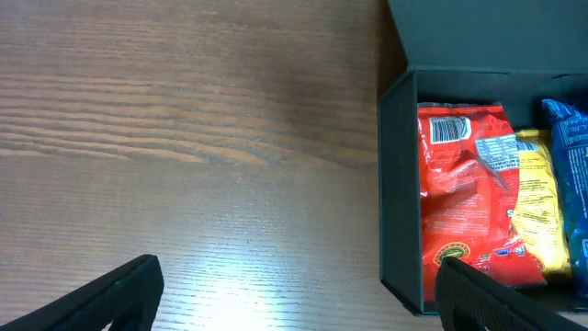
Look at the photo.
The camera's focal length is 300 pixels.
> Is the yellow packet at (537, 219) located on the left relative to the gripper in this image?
No
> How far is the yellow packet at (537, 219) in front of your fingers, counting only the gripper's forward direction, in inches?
5.4 inches
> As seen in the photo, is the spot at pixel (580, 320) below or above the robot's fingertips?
Below
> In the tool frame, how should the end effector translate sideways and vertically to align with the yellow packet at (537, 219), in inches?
Right: 8.1 inches, down: 3.1 inches
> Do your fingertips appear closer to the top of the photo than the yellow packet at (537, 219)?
No
